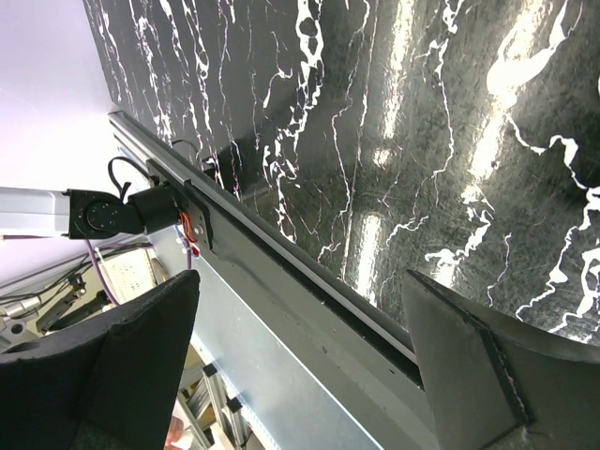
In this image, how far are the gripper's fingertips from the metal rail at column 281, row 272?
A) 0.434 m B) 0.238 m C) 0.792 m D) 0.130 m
B
